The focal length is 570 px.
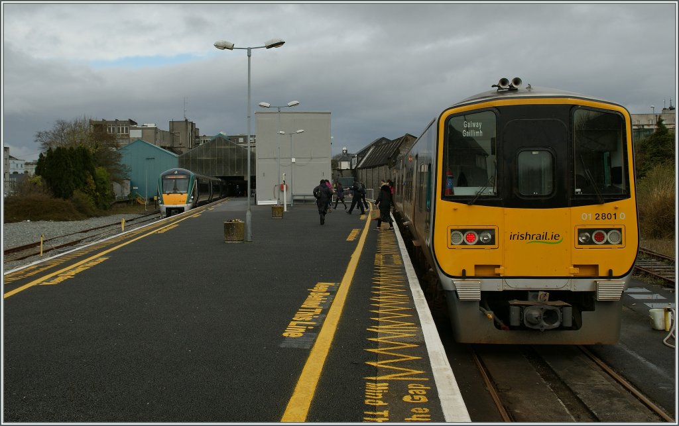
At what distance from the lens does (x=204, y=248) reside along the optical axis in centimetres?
1466

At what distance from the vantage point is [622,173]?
21.2ft

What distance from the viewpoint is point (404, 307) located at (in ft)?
25.8

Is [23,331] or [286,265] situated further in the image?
[286,265]

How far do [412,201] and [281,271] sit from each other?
399 cm

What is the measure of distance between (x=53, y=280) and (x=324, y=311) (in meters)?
5.51

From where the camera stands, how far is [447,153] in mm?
6855

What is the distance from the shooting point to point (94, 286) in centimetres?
958

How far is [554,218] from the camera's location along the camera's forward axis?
646cm

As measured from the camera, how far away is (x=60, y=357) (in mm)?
5684

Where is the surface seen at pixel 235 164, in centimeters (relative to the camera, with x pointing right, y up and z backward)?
(-1214, 563, -6594)

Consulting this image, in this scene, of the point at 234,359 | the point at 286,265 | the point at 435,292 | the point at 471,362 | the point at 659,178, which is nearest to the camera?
the point at 234,359

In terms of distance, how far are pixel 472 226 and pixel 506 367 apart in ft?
5.55

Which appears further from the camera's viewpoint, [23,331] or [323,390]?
[23,331]

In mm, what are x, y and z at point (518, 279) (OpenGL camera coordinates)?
(2037, -756, -6469)

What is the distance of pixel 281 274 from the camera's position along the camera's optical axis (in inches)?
424

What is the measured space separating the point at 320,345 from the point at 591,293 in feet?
10.3

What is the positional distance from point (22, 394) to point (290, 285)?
5.31 metres

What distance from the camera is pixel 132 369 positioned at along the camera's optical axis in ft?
17.3

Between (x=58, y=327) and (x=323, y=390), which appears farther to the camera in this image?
(x=58, y=327)

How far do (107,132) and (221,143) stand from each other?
50.7 feet

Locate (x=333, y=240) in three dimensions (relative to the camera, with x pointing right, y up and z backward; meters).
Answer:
(-0.18, -0.81, -16.41)

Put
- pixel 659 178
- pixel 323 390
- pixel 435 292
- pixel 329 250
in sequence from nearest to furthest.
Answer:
pixel 323 390, pixel 435 292, pixel 329 250, pixel 659 178
